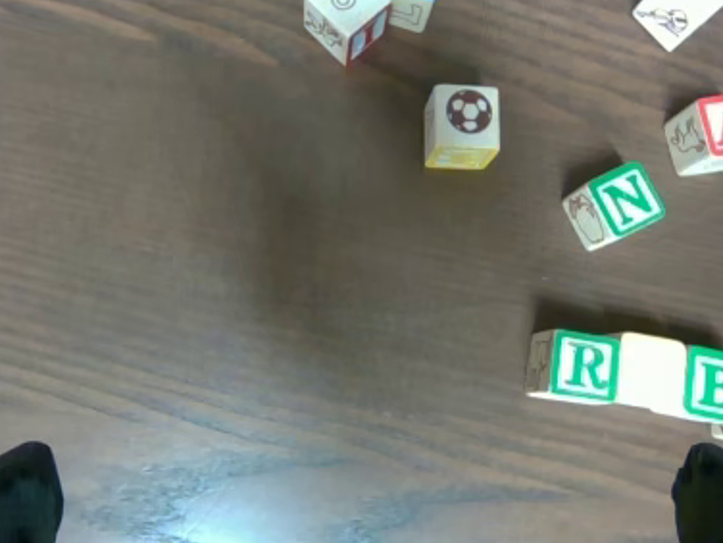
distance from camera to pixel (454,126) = 280 mm.
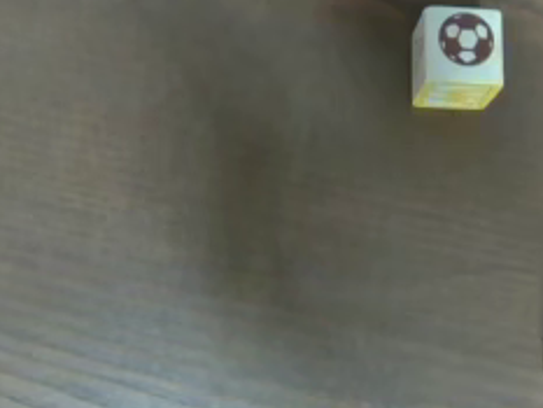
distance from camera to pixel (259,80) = 308 mm.
